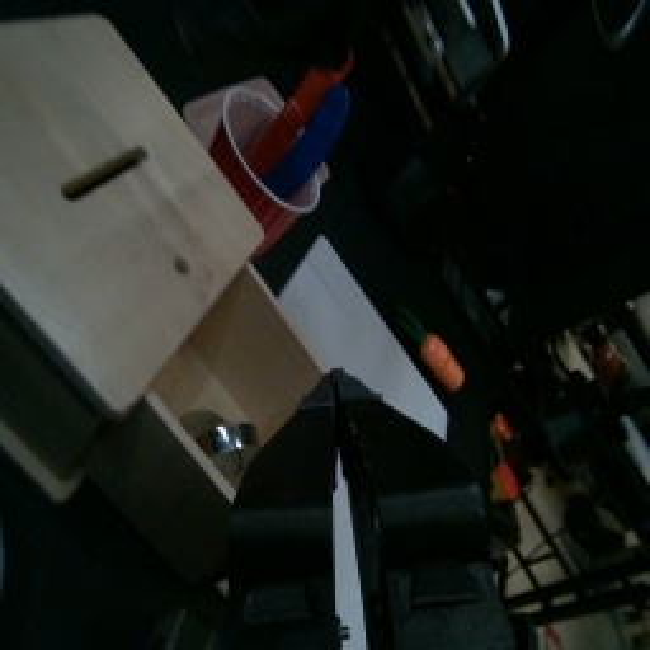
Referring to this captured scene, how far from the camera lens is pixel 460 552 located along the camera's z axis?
0.234 feet

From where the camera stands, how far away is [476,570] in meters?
0.072

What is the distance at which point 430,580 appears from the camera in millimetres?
71
